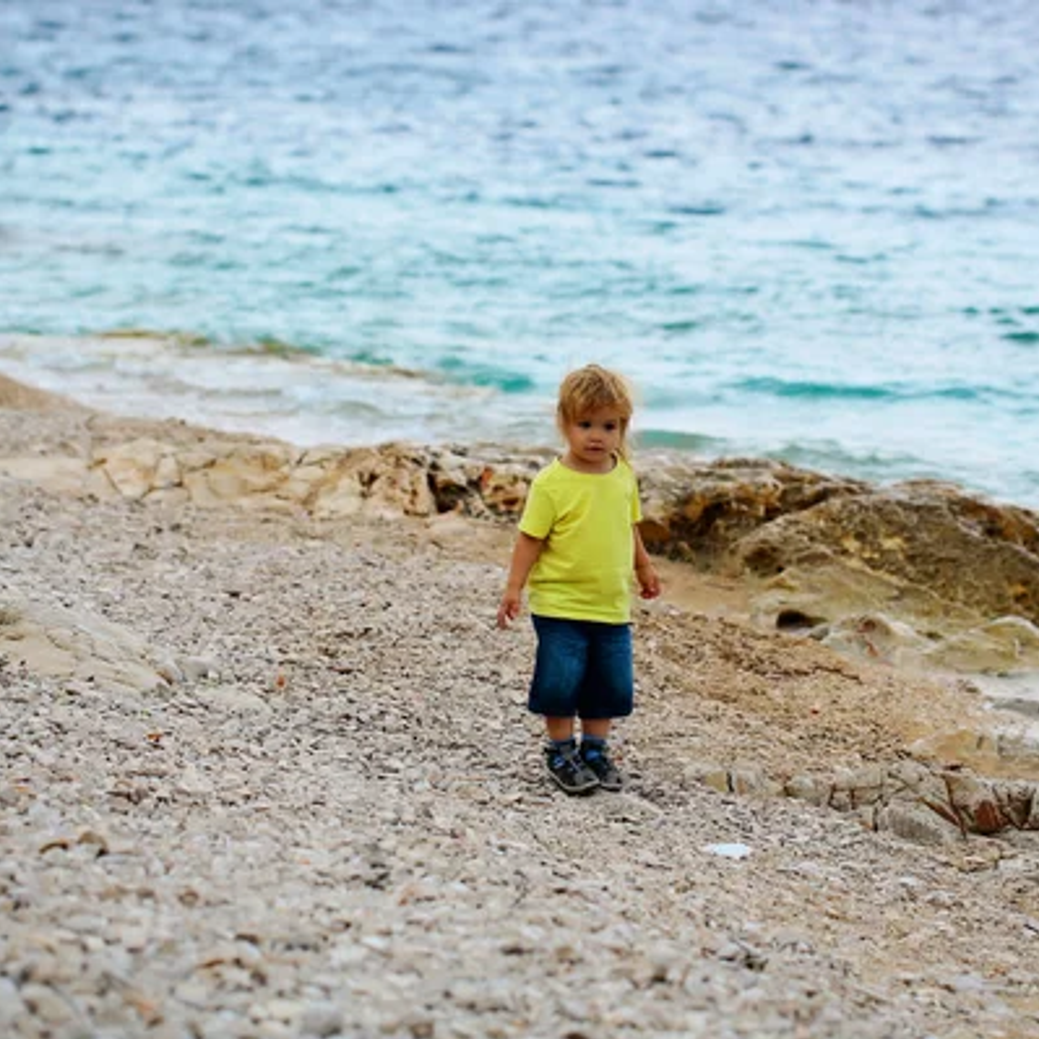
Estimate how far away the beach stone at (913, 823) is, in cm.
612.1
